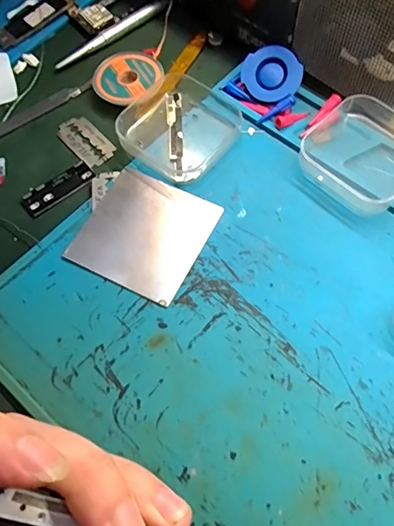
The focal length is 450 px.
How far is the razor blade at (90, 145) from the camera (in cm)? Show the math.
Edge pixels: (65, 121), (106, 161)
Real size ≈ 3.6 cm
Size in pixels = √((106 − 65)² + (161 − 121)²) = 57 px
Distance = focal length × real size / size in pixels = 450 × 3.6 / 57 = 28.4 cm
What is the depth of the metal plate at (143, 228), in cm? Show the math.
Edge pixels: (93, 208), (196, 259)
Real size ≈ 6.5 cm
Size in pixels = √((196 − 93)² + (259 − 208)²) = 115 px
Distance = focal length × real size / size in pixels = 450 × 6.5 / 115 = 25.4 cm
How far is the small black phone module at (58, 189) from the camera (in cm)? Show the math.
Edge pixels: (24, 210), (89, 167)
Real size ≈ 4.6 cm
Size in pixels = √((89 − 24)² + (210 − 167)²) = 78 px
Distance = focal length × real size / size in pixels = 450 × 4.6 / 78 = 26.5 cm
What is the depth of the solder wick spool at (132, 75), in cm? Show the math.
Edge pixels: (101, 98), (147, 54)
Real size ≈ 4.1 cm
Size in pixels = √((147 − 101)² + (98 − 54)²) = 64 px
Distance = focal length × real size / size in pixels = 450 × 4.1 / 64 = 28.8 cm
